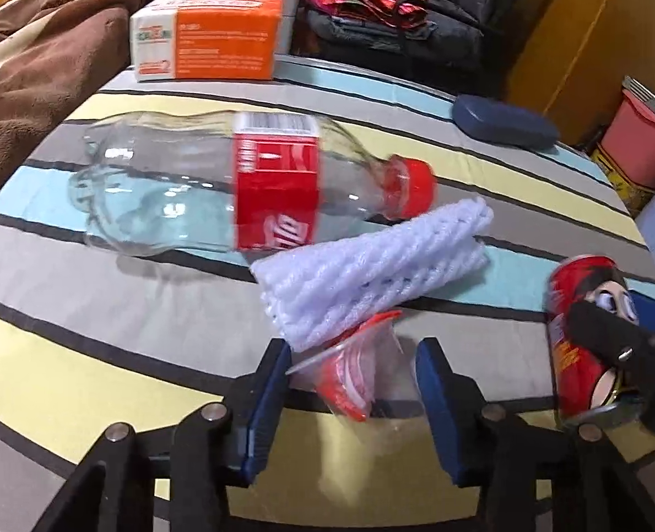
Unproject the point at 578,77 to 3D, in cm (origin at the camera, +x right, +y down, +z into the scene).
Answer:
(61.6, -47.2, 57.4)

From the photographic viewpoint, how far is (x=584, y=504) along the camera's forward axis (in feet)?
0.13

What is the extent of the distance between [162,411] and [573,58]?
3.104ft

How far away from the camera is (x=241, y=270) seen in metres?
0.15

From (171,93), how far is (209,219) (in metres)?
0.18

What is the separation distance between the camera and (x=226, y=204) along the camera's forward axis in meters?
0.11

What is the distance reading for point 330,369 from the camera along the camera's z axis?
0.339ft

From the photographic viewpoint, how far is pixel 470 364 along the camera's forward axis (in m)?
0.14

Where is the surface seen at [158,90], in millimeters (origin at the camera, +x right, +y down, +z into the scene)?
(-142, -143, 227)

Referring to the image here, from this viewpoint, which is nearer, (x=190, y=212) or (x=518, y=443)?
(x=518, y=443)

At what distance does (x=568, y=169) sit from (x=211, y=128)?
14.37 inches

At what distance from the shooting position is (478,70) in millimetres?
704

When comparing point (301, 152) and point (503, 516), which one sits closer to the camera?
point (503, 516)

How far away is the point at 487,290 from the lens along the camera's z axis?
16.8 cm

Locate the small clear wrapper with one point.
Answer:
(357,376)

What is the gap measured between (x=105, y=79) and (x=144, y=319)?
611 millimetres

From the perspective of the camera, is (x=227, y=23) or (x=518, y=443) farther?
(x=227, y=23)

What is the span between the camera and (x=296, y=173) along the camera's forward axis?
114 mm
